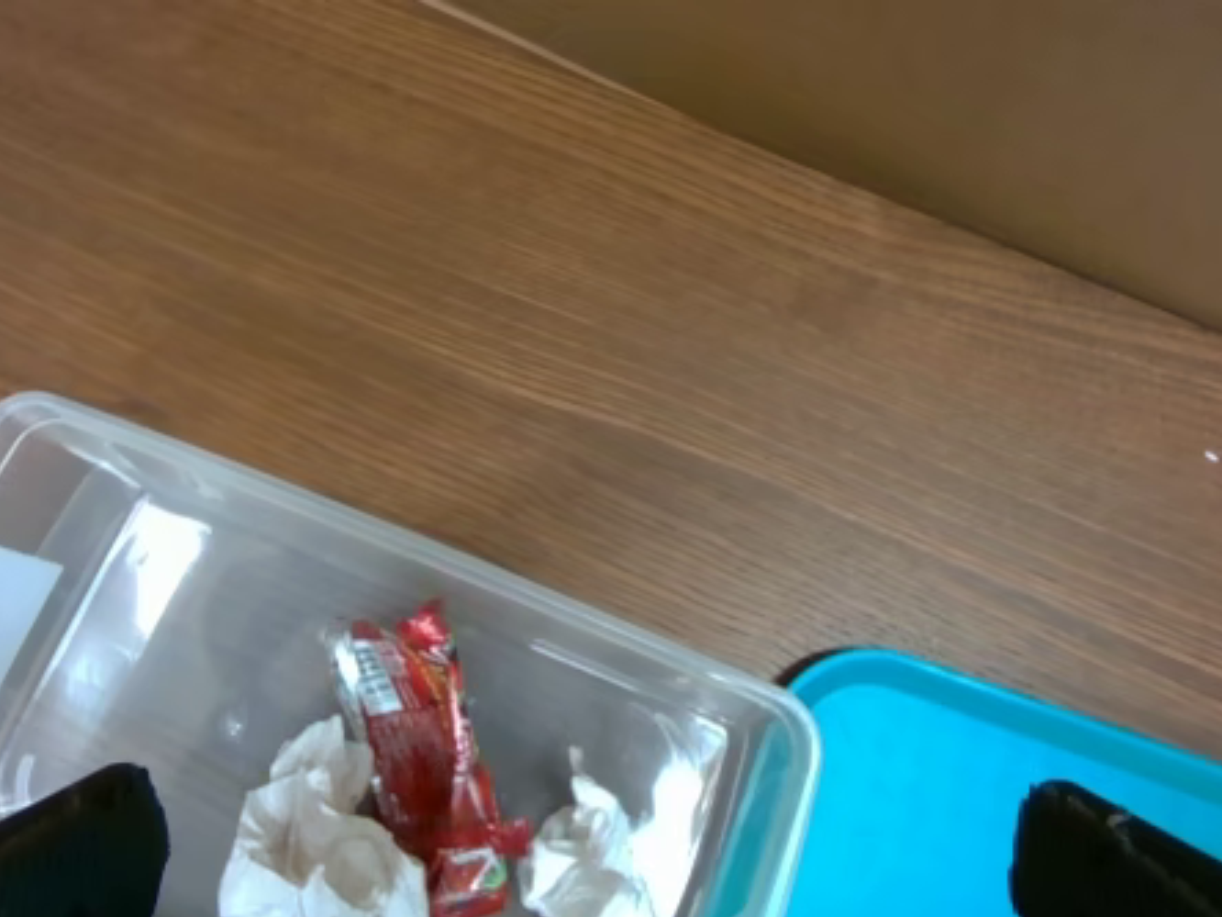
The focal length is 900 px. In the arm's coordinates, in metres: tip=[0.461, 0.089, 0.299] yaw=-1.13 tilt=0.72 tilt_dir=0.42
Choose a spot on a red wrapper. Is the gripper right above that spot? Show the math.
Red wrapper: at (403, 692)
Spot straight below the gripper: (571, 757)
Offset right in the image: about -0.069 m
Offset up in the image: about 0.025 m
Image right, in the arm's axes = (cos(yaw), sin(yaw)) = (cos(-1.13), sin(-1.13)) = (0.427, -0.904)
Image up, in the arm's axes = (-sin(yaw), cos(yaw)) = (0.904, 0.427)
Move = offset right * image right + offset up * image up = -0.069 * (0.427, -0.904) + 0.025 * (0.904, 0.427) = (-0.007, 0.073) m
Goal = tip + move = (0.461, 0.089) + (-0.007, 0.073) = (0.454, 0.162) m
Length of the move = sqrt((-0.007)^2 + 0.073^2) = 0.073 m
Lined up (within 0.02 m)? 0.073 >= 0.02, so no
